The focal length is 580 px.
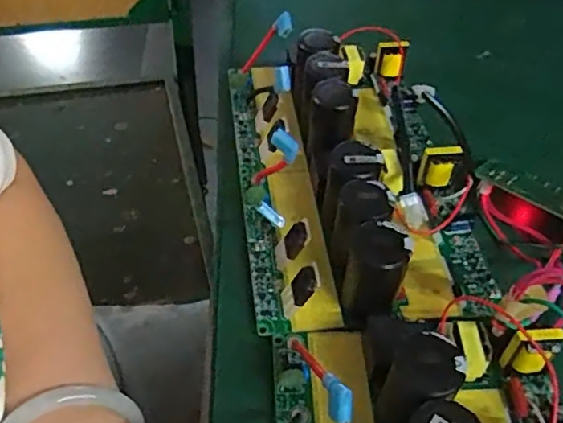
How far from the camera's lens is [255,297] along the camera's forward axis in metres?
0.320

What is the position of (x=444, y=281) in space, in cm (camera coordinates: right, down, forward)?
(9.3, 3.9, 33.0)

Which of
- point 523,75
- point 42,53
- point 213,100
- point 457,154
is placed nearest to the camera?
point 457,154

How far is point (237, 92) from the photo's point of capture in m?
0.437

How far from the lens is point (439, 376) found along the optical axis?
23.8cm

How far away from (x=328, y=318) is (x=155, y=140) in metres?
0.773

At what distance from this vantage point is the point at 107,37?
6.861 ft

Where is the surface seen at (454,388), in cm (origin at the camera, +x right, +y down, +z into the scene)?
(7.0, 7.2, 23.5)

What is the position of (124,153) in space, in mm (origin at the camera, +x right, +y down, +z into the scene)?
(-273, -101, 1011)

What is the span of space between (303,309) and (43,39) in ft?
6.966

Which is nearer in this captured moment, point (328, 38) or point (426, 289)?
point (426, 289)

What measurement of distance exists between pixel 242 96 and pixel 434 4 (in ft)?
0.785

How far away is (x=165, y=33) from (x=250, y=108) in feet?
5.557

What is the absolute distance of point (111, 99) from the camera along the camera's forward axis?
42.14 inches

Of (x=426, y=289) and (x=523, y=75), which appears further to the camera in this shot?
(x=523, y=75)

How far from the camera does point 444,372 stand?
0.783ft

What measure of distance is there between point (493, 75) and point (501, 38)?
1.46 inches

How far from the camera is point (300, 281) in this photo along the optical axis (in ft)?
0.996

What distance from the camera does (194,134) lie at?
1022mm

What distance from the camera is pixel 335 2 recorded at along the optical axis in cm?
55.8

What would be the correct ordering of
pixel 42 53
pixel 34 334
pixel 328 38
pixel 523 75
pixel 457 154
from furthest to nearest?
pixel 42 53, pixel 523 75, pixel 328 38, pixel 457 154, pixel 34 334

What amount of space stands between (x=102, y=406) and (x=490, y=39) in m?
0.425

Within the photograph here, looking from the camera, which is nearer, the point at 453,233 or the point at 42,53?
the point at 453,233
